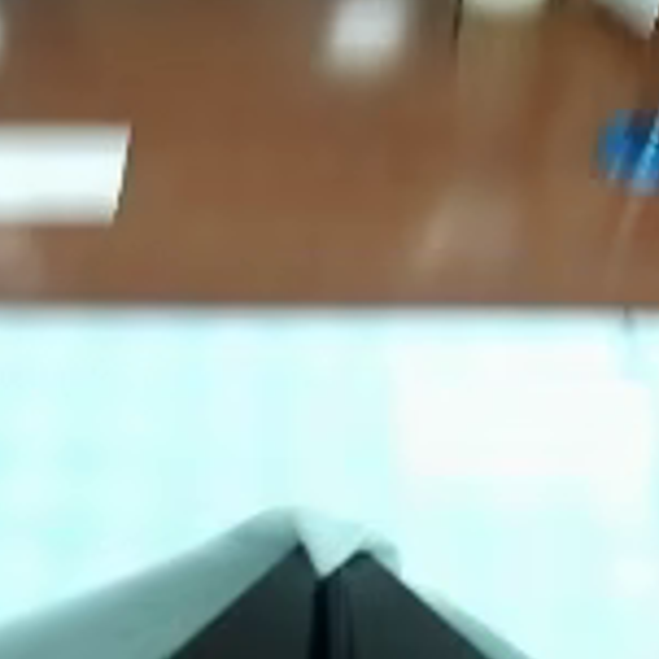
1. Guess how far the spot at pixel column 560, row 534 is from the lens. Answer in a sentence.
From the viewpoint of this photo, the spot at pixel column 560, row 534 is 79.0cm away.
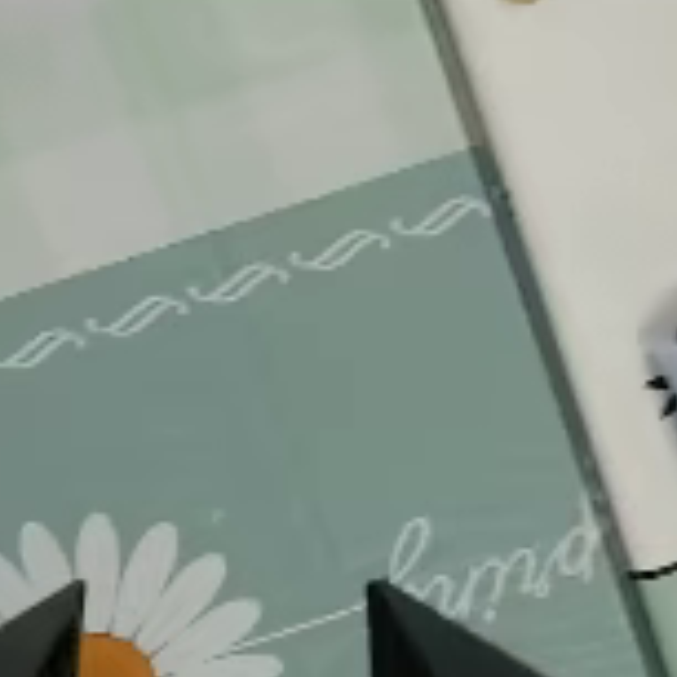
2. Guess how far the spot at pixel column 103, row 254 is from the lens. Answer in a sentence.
From the viewpoint of this photo, the spot at pixel column 103, row 254 is 33.3cm away.
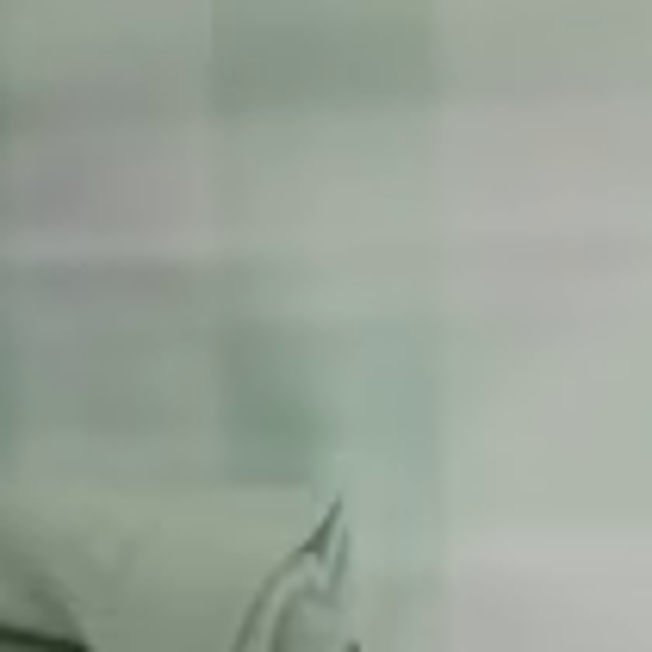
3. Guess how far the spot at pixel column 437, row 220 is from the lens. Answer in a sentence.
From the viewpoint of this photo, the spot at pixel column 437, row 220 is 25.6cm away.
